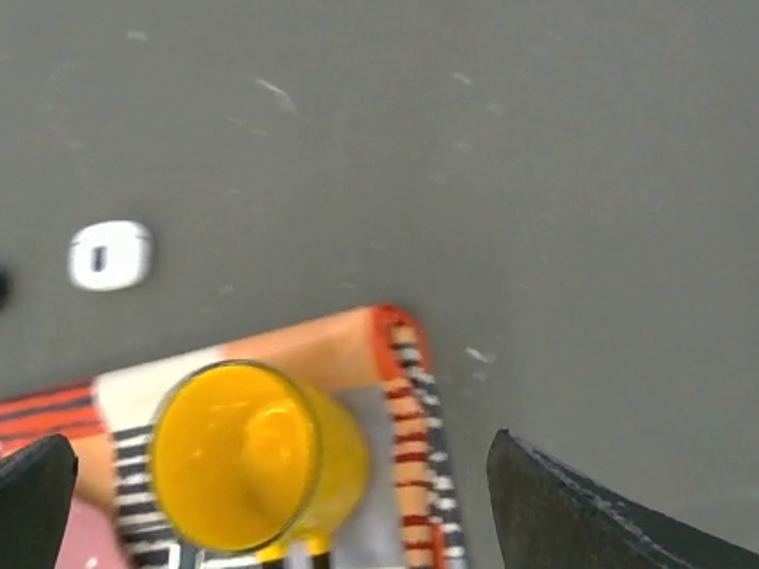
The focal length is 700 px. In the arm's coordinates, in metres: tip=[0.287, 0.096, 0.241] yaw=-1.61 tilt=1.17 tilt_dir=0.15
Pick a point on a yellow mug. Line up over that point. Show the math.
Yellow mug: at (255, 456)
Where the gripper would land: (469, 499)
Gap right in the image: about -0.115 m
Gap up in the image: about 0.027 m
Image right, in the arm's axes = (cos(yaw), sin(yaw)) = (cos(-1.61), sin(-1.61)) = (-0.039, -0.999)
Image up, in the arm's axes = (-sin(yaw), cos(yaw)) = (0.999, -0.039)
Move = gap right * image right + gap up * image up = -0.115 * (-0.039, -0.999) + 0.027 * (0.999, -0.039) = (0.031, 0.114) m
Goal = tip + move = (0.287, 0.096) + (0.031, 0.114) = (0.318, 0.210) m
Length of the move = sqrt(0.031^2 + 0.114^2) = 0.118 m
Already lined up (within 0.02 m)? 0.118 >= 0.02, so no
